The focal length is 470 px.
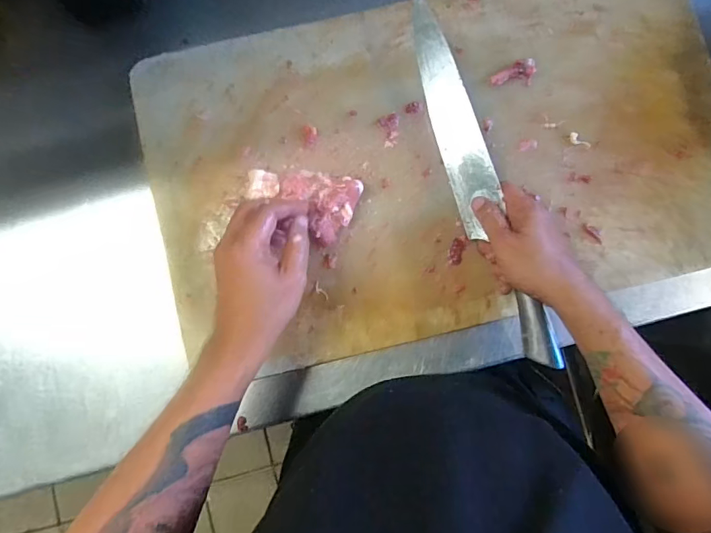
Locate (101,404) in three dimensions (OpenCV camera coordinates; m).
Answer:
(-0.257, 0.139, 0.504)

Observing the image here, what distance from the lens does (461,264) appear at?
46.8 centimetres

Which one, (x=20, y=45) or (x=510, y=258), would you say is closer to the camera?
(x=510, y=258)

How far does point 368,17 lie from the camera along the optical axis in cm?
48.2

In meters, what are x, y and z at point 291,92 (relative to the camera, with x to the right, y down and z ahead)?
(-0.066, -0.182, 0.481)

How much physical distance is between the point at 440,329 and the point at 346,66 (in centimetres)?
29.1

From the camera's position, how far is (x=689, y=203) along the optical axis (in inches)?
17.74

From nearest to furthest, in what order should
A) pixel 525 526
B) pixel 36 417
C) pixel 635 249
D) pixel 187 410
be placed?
pixel 525 526 → pixel 187 410 → pixel 635 249 → pixel 36 417

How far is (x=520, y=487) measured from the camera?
0.277 metres

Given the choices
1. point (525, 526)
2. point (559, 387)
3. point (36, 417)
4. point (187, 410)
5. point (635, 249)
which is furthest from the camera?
point (559, 387)

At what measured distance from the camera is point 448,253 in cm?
47.0

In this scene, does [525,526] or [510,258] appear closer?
[525,526]

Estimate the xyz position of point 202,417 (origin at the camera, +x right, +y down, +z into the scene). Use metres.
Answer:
(-0.115, 0.114, 0.371)

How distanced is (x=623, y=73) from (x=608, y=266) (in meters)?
0.206

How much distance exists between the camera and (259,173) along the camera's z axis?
46.9cm

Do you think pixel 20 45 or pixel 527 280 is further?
pixel 20 45

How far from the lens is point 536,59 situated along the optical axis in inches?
18.22

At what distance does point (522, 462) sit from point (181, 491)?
0.245m

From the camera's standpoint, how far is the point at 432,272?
47.1 cm

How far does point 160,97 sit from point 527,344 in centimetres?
44.7

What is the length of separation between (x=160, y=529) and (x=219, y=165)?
0.317 metres

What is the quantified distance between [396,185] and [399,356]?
0.579 ft

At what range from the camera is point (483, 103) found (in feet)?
1.532
